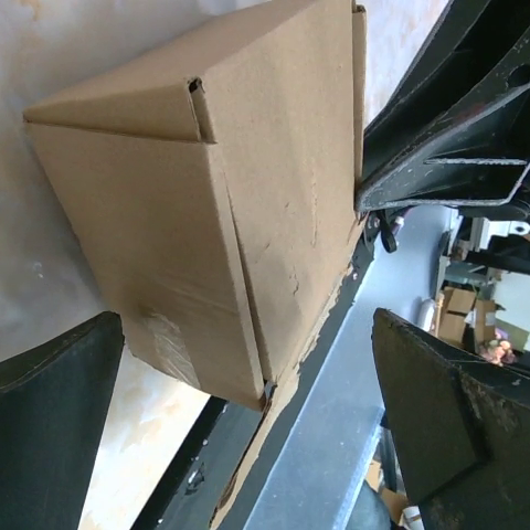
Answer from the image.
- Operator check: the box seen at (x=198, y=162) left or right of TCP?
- left
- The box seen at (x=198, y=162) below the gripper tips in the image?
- no
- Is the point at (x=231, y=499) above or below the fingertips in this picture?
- below
